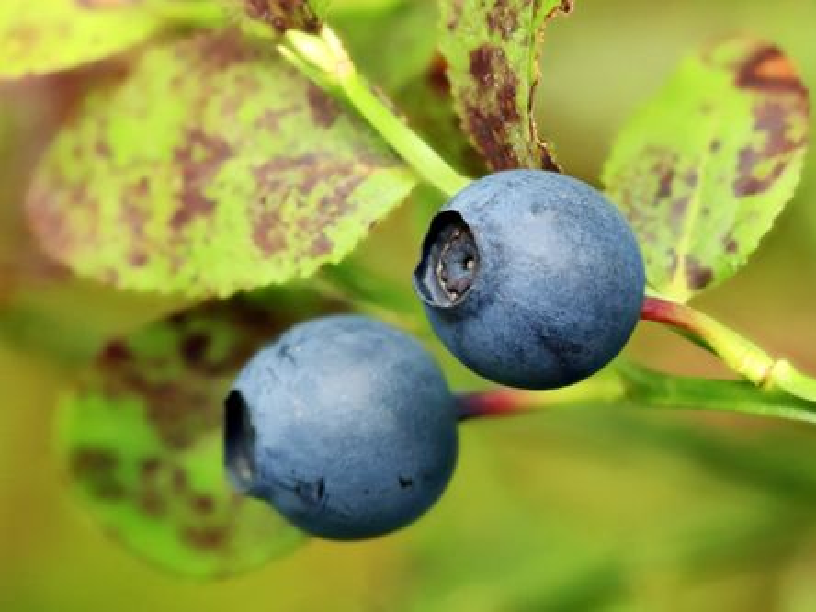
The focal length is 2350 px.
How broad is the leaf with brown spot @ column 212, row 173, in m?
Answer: 0.010 m
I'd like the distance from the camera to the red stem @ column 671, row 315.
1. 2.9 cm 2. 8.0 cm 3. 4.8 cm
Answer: 2
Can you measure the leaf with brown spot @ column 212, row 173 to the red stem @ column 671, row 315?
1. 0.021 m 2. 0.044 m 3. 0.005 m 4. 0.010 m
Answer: 1
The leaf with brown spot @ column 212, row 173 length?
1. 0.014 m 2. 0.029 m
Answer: 1
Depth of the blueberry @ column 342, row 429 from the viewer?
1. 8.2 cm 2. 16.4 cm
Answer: 1
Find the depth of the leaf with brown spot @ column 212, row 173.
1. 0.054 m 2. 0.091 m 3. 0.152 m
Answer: 2
